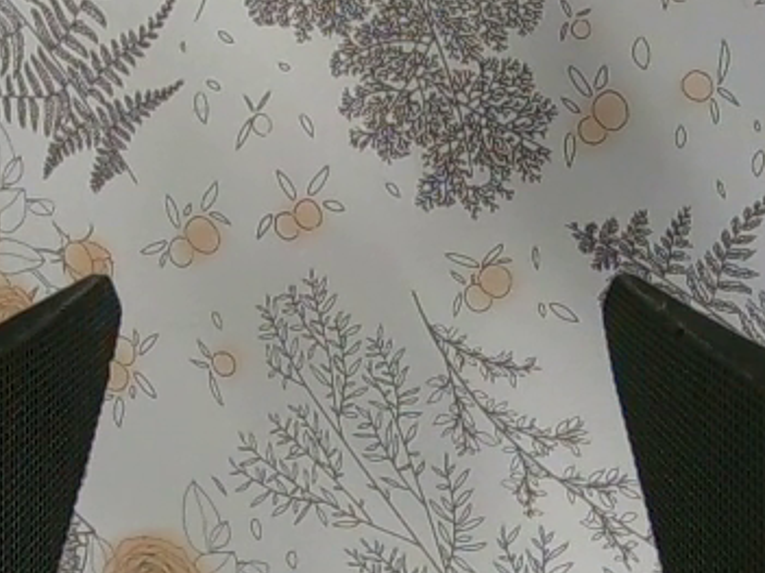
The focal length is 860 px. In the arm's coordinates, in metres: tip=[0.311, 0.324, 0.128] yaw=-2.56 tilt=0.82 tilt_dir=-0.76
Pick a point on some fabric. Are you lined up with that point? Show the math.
Fabric: at (358, 1)
Going straight down, the gripper lands at: (454, 220)
Error right in the image ≈ -0.028 m
Error up in the image ≈ 0.065 m
Image right, in the arm's axes = (cos(yaw), sin(yaw)) = (cos(-2.56), sin(-2.56)) = (-0.836, -0.549)
Image up, in the arm's axes = (-sin(yaw), cos(yaw)) = (0.549, -0.836)
Move = error right × image right + error up × image up = -0.028 × (-0.836, -0.549) + 0.065 × (0.549, -0.836) = (0.059, -0.039) m
Goal = tip + move = (0.311, 0.324) + (0.059, -0.039) = (0.370, 0.285) m
Length of the move = √(0.059² + (-0.039)²) = 0.071 m
Lined up (within 0.02 m)? 0.071 ≥ 0.02, so no
